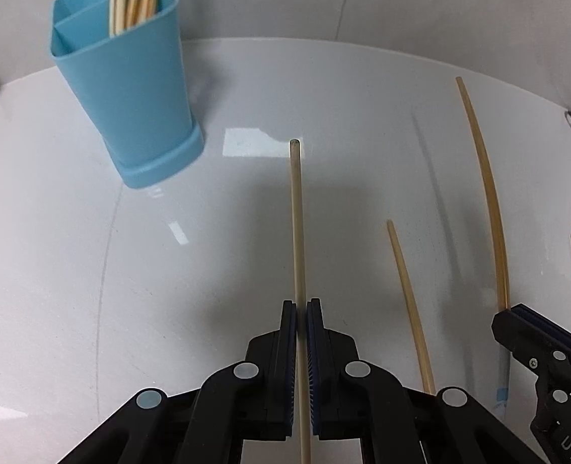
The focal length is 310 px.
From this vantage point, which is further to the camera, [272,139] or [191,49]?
[191,49]

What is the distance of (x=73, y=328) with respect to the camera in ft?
0.591

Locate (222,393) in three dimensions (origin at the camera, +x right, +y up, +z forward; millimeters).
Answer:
(-16, -39, 68)

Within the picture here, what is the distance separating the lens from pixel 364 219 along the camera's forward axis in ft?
0.756

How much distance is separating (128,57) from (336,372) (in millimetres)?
170

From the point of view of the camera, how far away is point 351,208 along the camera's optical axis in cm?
23.3

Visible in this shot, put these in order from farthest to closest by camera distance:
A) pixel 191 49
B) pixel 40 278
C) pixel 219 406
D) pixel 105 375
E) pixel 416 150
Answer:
pixel 191 49 > pixel 416 150 > pixel 40 278 > pixel 105 375 > pixel 219 406

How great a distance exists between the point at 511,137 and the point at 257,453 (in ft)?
1.359

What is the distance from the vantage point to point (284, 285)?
0.206 meters

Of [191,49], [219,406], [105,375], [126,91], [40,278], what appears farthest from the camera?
[191,49]

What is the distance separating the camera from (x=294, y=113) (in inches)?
10.61

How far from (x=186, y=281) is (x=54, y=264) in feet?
0.389

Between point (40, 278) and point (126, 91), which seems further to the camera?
point (40, 278)

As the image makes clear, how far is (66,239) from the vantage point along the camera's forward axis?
20.6 cm

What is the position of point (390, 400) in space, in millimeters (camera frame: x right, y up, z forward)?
(25, -41, 65)

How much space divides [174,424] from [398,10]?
0.399 meters

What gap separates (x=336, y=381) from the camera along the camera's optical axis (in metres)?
0.076

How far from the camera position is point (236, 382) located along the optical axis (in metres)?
0.073

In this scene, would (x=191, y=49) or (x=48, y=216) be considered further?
(x=191, y=49)

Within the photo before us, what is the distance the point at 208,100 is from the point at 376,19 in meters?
0.215

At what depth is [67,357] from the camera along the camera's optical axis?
17.1 centimetres

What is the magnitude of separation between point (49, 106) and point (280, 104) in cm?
27.7

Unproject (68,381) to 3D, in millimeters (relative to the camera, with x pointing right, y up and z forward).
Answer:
(-159, -106, 164)
